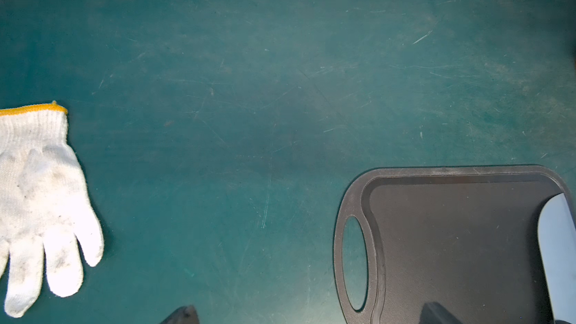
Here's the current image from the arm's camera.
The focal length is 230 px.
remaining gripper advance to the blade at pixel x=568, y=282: 13.0 centimeters
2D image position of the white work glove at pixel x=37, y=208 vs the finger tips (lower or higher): higher
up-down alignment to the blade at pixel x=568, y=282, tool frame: 14.9 centimeters down
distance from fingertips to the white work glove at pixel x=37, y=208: 32.3 centimeters
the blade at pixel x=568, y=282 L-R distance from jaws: 31.1 centimeters right
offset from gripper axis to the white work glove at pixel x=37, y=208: 28.7 centimeters left and 5.4 centimeters down
